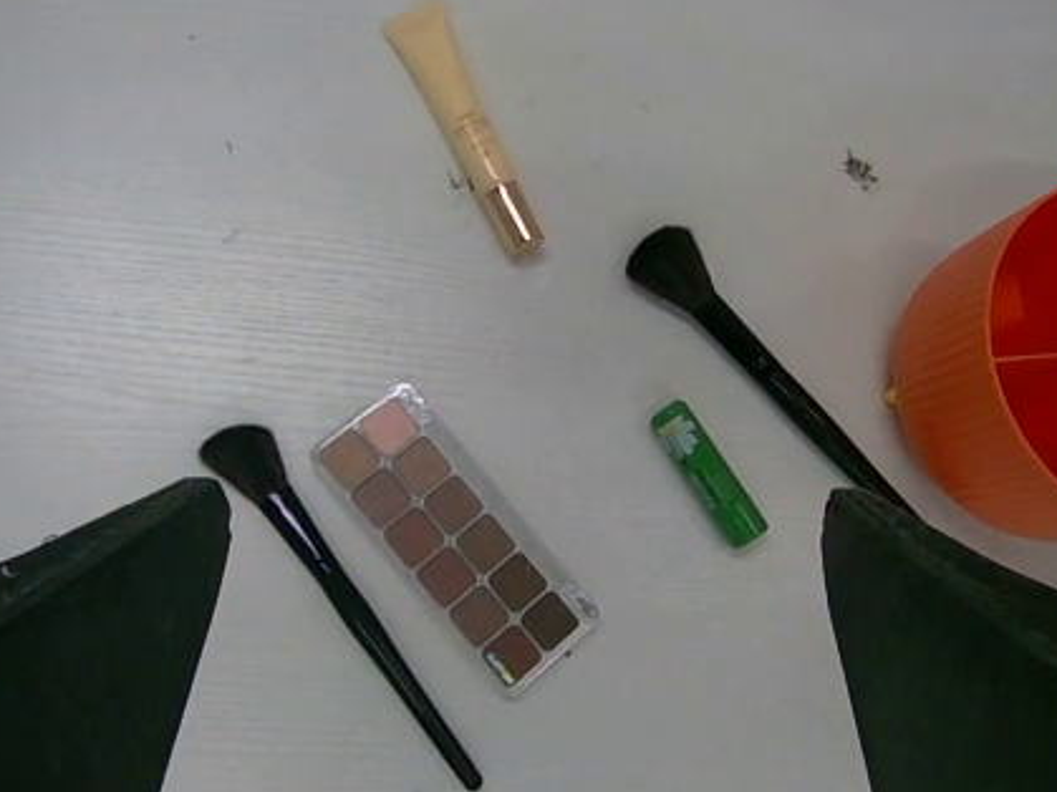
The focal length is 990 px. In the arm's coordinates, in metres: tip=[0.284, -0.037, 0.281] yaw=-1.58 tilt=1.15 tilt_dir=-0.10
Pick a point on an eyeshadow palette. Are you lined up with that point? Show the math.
Eyeshadow palette: at (394, 462)
Going straight down, the gripper lands at: (399, 594)
Error right in the picture ≈ -0.005 m
Error up in the picture ≈ 0.054 m
Picture right, in the arm's axes = (cos(yaw), sin(yaw)) = (cos(-1.58), sin(-1.58)) = (-0.009, -1.000)
Picture up, in the arm's axes = (-sin(yaw), cos(yaw)) = (1.000, -0.009)
Move = error right · picture right + error up · picture up = -0.005 · (-0.009, -1.000) + 0.054 · (1.000, -0.009) = (0.054, 0.005) m
New position = tip + move = (0.284, -0.037) + (0.054, 0.005) = (0.338, -0.032) m
Length of the move = √(0.054² + 0.005²) = 0.054 m
Lined up (within 0.02 m)? 0.054 ≥ 0.02, so no
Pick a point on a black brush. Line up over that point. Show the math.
Black brush: at (243, 452)
Going straight down, the gripper lands at: (399, 594)
Error right in the picture ≈ -0.065 m
Error up in the picture ≈ 0.053 m
Picture right, in the arm's axes = (cos(yaw), sin(yaw)) = (cos(-1.58), sin(-1.58)) = (-0.009, -1.000)
Picture up, in the arm's axes = (-sin(yaw), cos(yaw)) = (1.000, -0.009)
Move = error right · picture right + error up · picture up = -0.065 · (-0.009, -1.000) + 0.053 · (1.000, -0.009) = (0.054, 0.065) m
New position = tip + move = (0.284, -0.037) + (0.054, 0.065) = (0.338, 0.028) m
Length of the move = √(0.054² + 0.065²) = 0.085 m
Lined up before moving (within 0.02 m)? 0.085 ≥ 0.02, so no
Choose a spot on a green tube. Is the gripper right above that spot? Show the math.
Green tube: at (679, 432)
Going straight down, the gripper lands at: (399, 594)
Error right in the picture ≈ 0.114 m
Error up in the picture ≈ 0.070 m
Picture right, in the arm's axes = (cos(yaw), sin(yaw)) = (cos(-1.58), sin(-1.58)) = (-0.009, -1.000)
Picture up, in the arm's axes = (-sin(yaw), cos(yaw)) = (1.000, -0.009)
Move = error right · picture right + error up · picture up = 0.114 · (-0.009, -1.000) + 0.070 · (1.000, -0.009) = (0.069, -0.115) m
New position = tip + move = (0.284, -0.037) + (0.069, -0.115) = (0.353, -0.152) m
Length of the move = √(0.069² + (-0.115)²) = 0.134 m
Lined up (within 0.02 m)? 0.134 ≥ 0.02, so no
